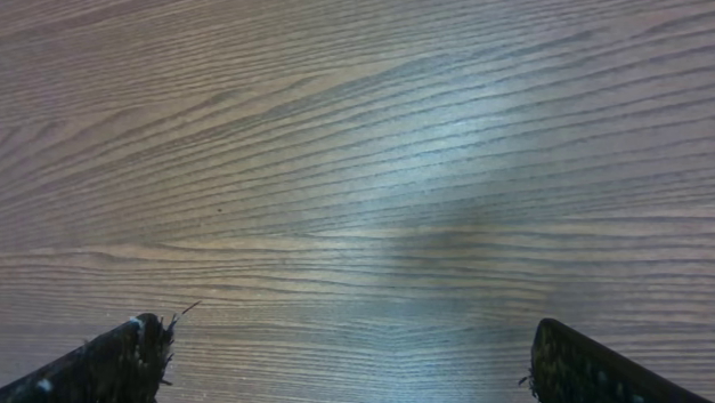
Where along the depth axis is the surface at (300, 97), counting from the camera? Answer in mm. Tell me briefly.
The surface at (300, 97) has a depth from the camera of 283 mm.
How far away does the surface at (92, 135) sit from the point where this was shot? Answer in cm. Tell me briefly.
From the viewpoint of this photo, the surface at (92, 135) is 33.1 cm away.
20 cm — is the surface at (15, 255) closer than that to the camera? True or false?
false
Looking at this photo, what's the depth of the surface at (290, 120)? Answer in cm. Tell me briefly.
Along the camera's viewing axis, the surface at (290, 120) is 28.5 cm out.
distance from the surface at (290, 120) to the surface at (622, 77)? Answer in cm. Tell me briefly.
The real-world distance between the surface at (290, 120) and the surface at (622, 77) is approximately 22.6 cm.
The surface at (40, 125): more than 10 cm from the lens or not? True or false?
true
